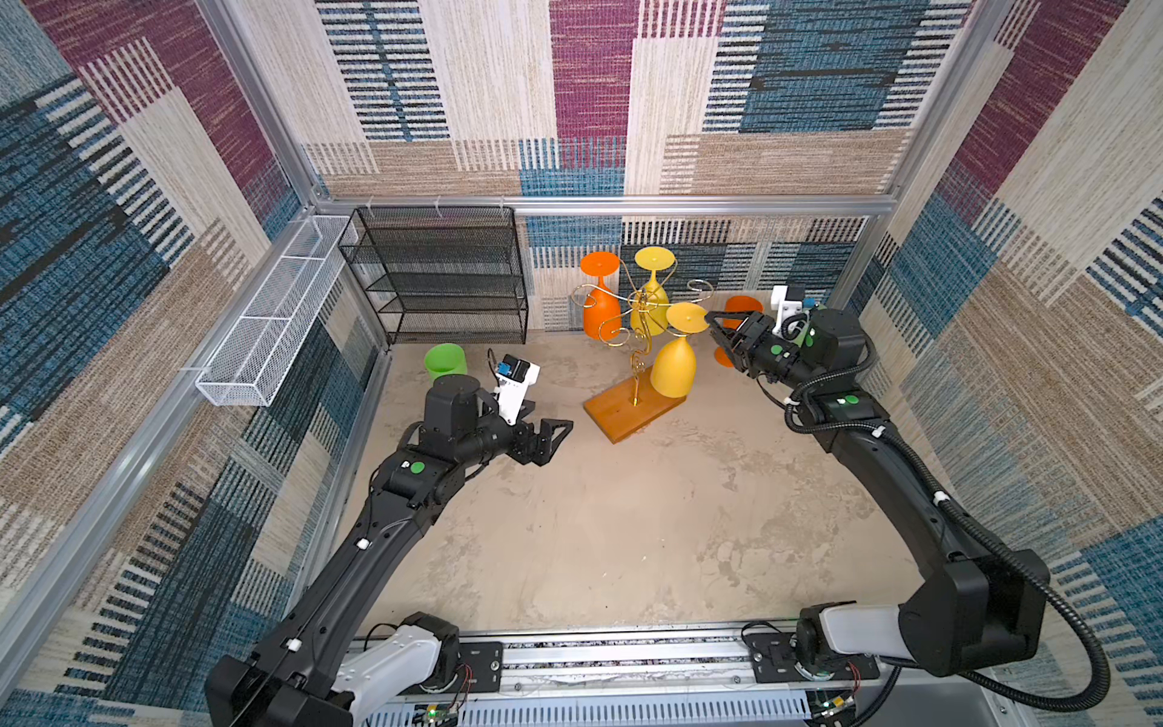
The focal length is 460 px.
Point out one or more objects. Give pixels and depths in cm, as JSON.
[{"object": "aluminium base rail", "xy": [684, 680], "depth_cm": 73.9}, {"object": "black mesh shelf rack", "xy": [434, 275], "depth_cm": 113.0}]
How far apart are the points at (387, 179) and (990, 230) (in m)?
1.093
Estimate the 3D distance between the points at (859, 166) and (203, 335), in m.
1.218
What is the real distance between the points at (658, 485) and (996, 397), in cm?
59.5
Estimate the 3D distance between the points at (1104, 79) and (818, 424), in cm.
57.4
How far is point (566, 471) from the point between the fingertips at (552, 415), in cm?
27.9
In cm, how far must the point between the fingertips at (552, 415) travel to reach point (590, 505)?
28.9
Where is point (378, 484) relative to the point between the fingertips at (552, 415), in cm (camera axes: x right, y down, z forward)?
-17.4, 5.7, -23.1
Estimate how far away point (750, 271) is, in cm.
116.0
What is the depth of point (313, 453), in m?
0.941
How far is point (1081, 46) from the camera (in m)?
0.616
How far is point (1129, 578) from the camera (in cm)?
57.4
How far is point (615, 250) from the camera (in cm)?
109.7
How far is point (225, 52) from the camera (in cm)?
73.2
